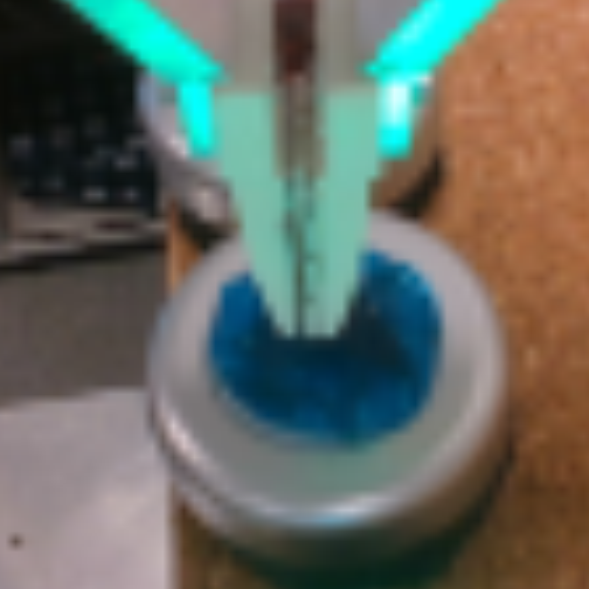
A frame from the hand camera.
What depth does the camera see the surface at 184,362 at? 19.7cm
Depth to the blue light @ 341,373, please. 18.6cm
Estimate the true distance between the surface at 552,331 and the blue light @ 341,373. 6.5cm
how far away is the surface at 236,583 from the surface at 531,5 16.5cm
Is the surface at 552,331 farther from the camera than the surface at 383,331? Yes
